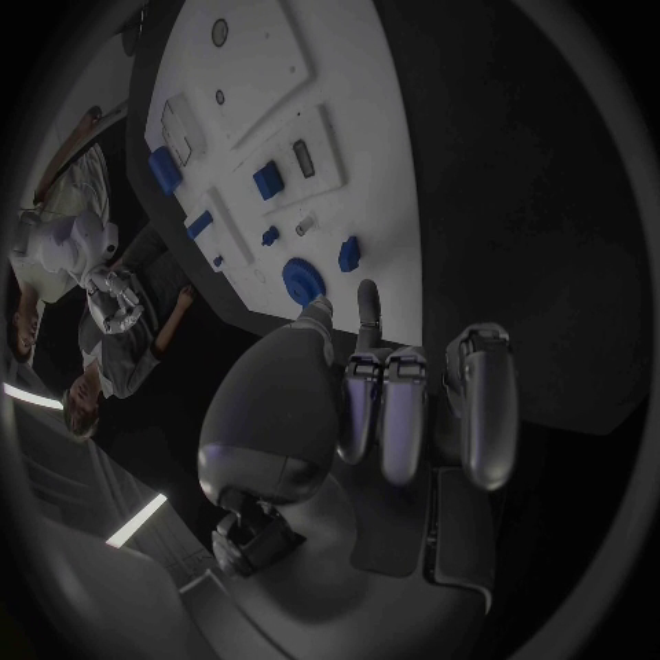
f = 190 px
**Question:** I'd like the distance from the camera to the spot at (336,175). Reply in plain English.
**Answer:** It's about 11.8 centimeters away.

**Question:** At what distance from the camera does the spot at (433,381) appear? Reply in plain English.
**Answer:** Around 23.4 centimeters.

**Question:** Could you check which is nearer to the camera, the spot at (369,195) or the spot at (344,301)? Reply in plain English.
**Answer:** The nearer one is the spot at (369,195).

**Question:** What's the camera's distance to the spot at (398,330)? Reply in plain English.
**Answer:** The spot at (398,330) sits about 21.1 centimeters away.

